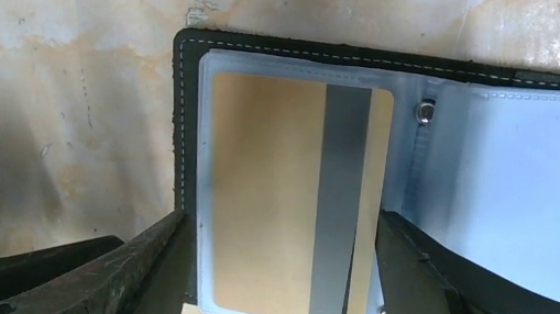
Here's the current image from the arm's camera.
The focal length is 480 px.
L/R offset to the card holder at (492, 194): 0.06 metres to the right.
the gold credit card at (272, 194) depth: 0.15 metres.
